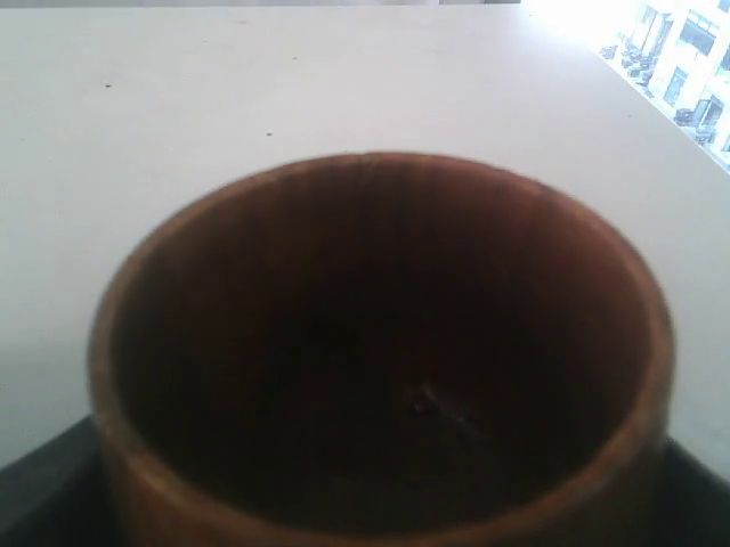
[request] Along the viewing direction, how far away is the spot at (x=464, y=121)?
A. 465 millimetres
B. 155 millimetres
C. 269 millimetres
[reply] C
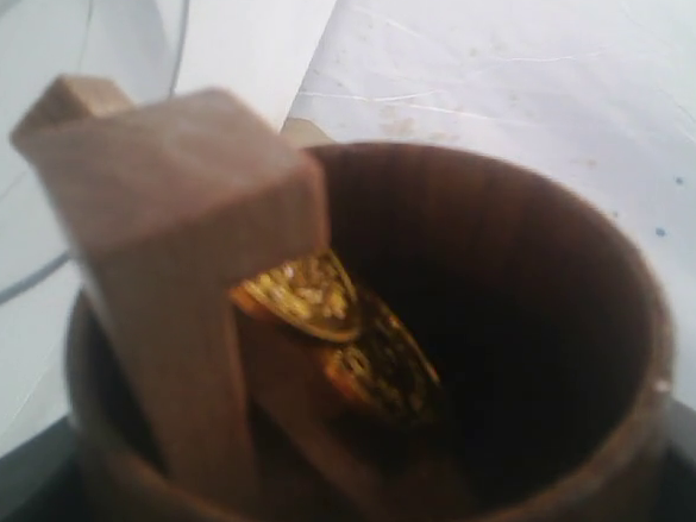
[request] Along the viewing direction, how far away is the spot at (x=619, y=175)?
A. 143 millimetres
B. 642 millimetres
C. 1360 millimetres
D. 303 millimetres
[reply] B
